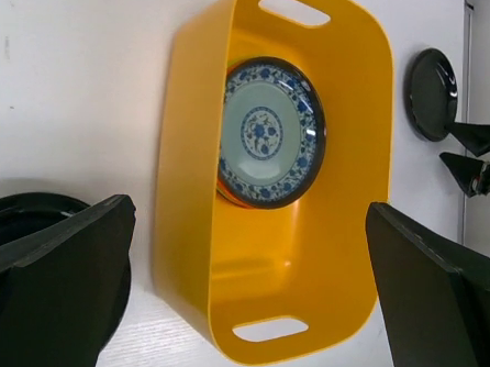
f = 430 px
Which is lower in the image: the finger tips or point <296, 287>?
point <296, 287>
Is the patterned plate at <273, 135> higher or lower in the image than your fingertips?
higher
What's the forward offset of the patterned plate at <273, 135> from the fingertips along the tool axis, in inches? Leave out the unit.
8.7
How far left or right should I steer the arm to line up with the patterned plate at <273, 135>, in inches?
right: 0.5
